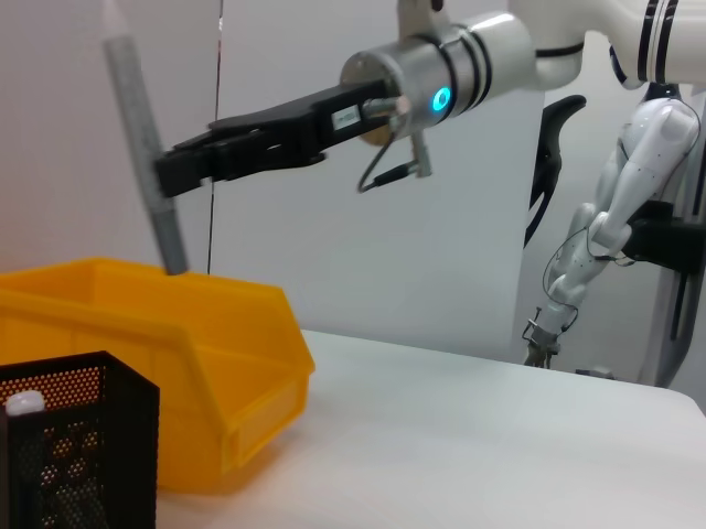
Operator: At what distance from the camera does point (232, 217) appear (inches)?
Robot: Close to 34.0 in.
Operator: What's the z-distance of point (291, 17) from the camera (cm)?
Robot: Close to 80.0 cm.
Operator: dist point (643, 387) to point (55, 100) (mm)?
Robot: I get 662 mm.
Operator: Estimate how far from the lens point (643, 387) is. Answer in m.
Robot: 0.741 m from the camera.
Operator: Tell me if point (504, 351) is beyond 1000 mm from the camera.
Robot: No.
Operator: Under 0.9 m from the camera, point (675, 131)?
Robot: No.
